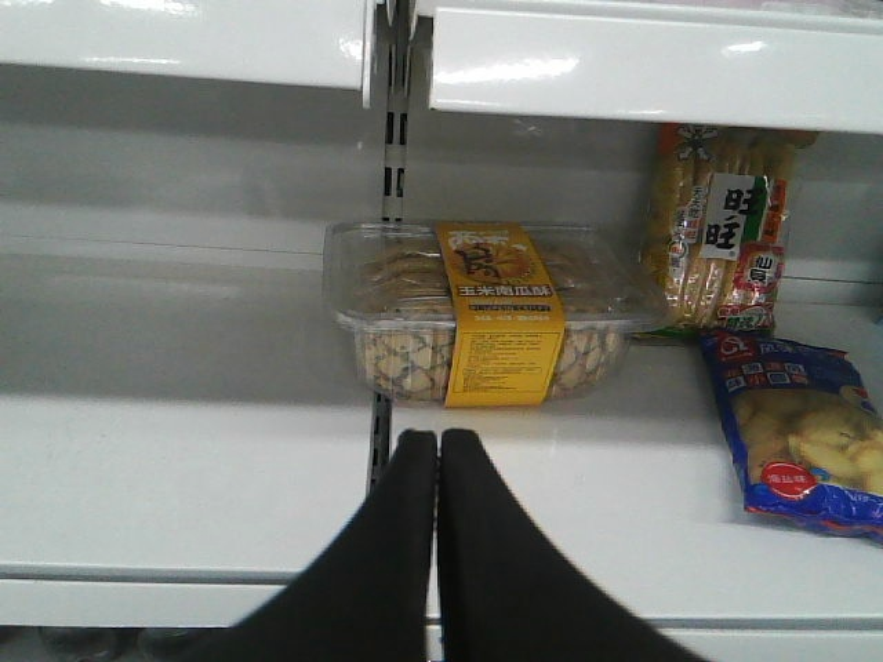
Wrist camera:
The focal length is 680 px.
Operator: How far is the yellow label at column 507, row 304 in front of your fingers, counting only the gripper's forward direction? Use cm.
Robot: 32.1 centimeters
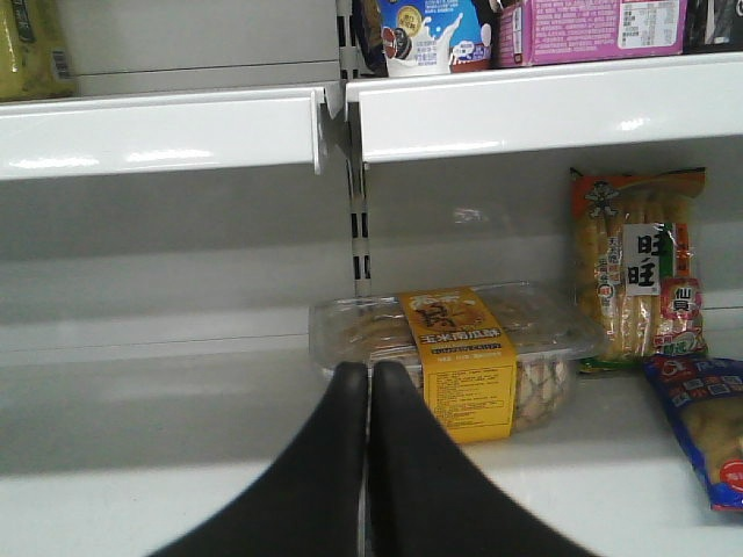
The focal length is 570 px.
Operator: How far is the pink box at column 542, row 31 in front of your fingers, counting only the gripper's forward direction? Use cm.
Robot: 22.6 centimeters
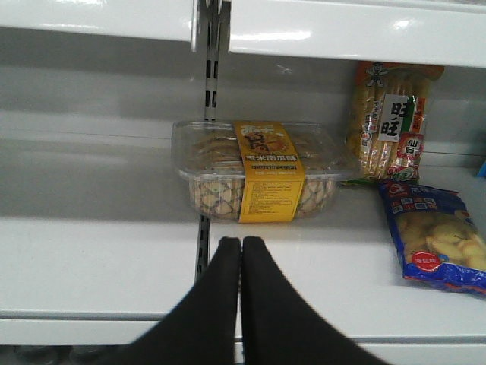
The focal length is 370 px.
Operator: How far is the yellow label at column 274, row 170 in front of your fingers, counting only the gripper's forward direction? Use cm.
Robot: 31.5 centimeters
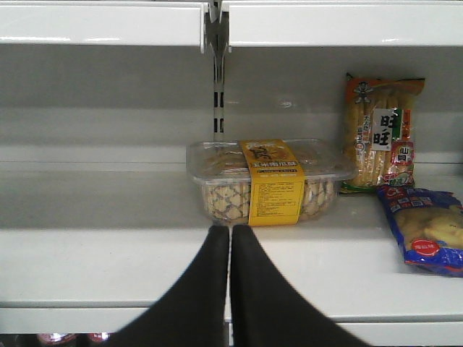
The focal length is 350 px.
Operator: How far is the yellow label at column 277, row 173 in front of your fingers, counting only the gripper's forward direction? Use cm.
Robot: 33.8 centimeters
